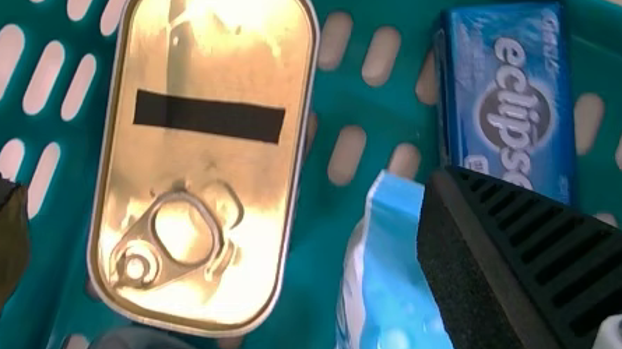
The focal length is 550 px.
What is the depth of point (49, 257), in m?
0.19
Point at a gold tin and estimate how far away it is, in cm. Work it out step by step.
Position in the image: (215, 56)
Edges: (105, 135), (297, 163)
Apparent size = sqrt((297 - 105)**2 + (163 - 135)**2) = 194 px
Real size ~ 5.5 cm
Distance = focal length * real size / apparent size = 550 * 5.5 / 194 = 15.6 cm
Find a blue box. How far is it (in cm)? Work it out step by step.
Position in the image: (502, 62)
Edges: (439, 108), (570, 102)
Apparent size = sqrt((570 - 439)**2 + (108 - 102)**2) = 131 px
Real size ~ 3.9 cm
Distance = focal length * real size / apparent size = 550 * 3.9 / 131 = 16.4 cm
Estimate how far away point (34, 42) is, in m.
0.15
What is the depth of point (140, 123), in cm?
15.4
